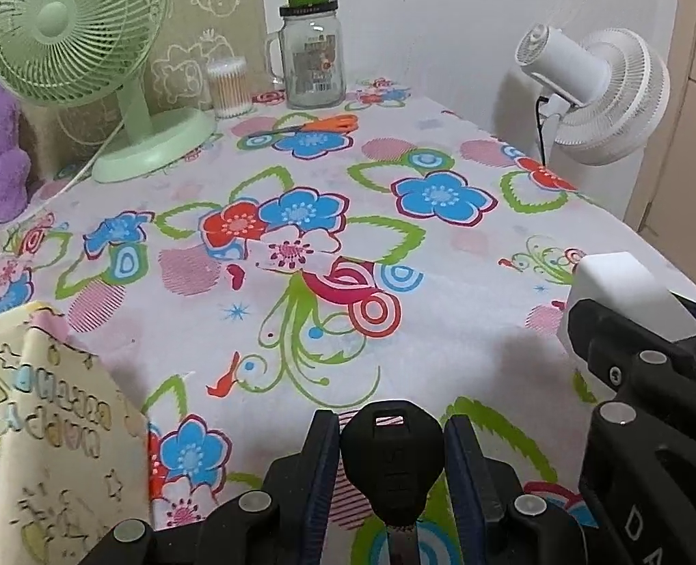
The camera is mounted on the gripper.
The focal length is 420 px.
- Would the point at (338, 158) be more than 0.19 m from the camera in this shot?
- Yes
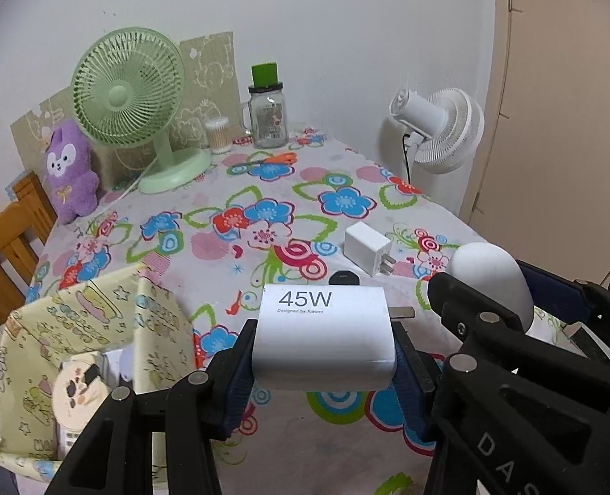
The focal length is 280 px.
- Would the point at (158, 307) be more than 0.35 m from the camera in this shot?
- No
